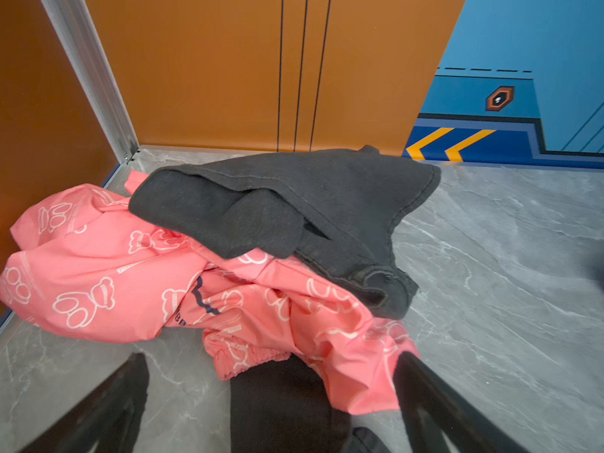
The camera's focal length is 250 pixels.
The estimated distance from the surface at (417, 90) to the surface at (165, 202) is 48.8 centimetres.
Of the surface at (382, 65) and the surface at (165, 202), nearest the camera position is the surface at (165, 202).
The surface at (554, 238) has a depth from the camera of 44.7 centimetres.
The surface at (88, 277) is at a depth of 23.1 centimetres.
The distance from the camera to the surface at (417, 90) comes out to 49.5 centimetres.
From the camera's viewpoint, the farther of the surface at (560, 407) and the surface at (242, 91) is the surface at (242, 91).
The straight-line distance between the surface at (88, 277) and the surface at (560, 407) is 49.2 centimetres.
